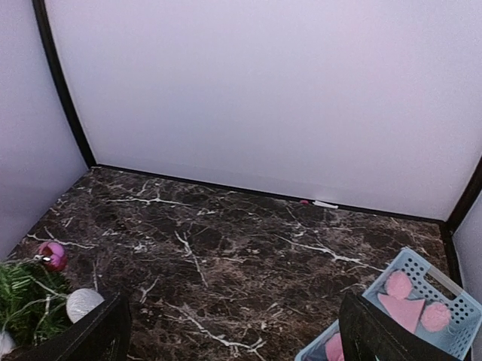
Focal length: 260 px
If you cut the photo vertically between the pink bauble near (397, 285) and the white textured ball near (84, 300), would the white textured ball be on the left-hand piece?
yes
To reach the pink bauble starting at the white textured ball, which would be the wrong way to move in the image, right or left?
left
